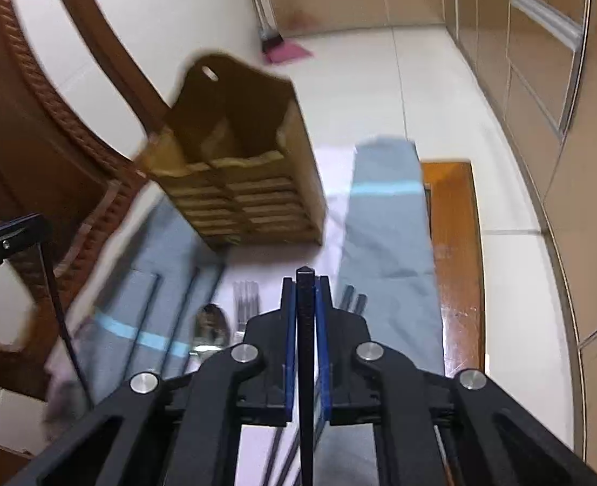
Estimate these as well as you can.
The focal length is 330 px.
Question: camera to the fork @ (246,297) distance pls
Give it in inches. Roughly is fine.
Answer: Around 13 in.

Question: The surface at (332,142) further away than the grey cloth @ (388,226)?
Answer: Yes

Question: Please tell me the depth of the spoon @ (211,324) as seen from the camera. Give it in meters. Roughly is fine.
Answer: Close to 0.30 m.

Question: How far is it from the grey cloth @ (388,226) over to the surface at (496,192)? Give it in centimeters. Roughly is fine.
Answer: Somewhere around 71 cm.

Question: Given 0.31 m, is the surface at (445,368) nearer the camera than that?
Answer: Yes

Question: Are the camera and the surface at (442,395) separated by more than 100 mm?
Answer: No

